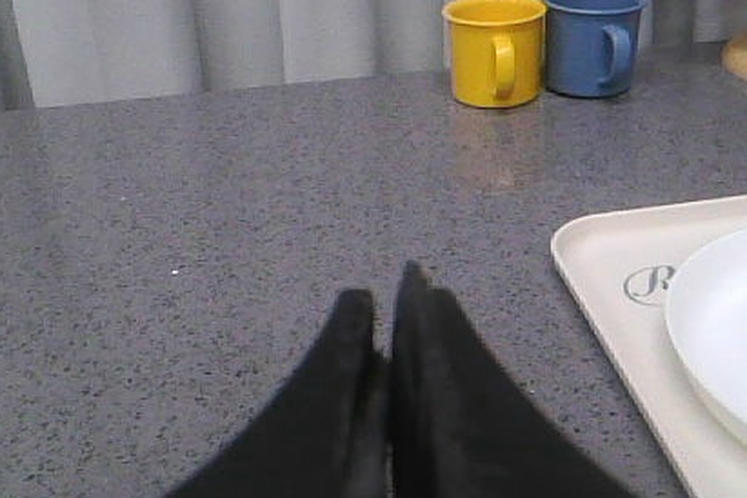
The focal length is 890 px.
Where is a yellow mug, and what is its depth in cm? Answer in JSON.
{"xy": [497, 26], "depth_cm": 62.5}
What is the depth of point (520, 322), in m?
0.415
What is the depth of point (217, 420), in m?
0.365
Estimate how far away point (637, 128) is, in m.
0.616
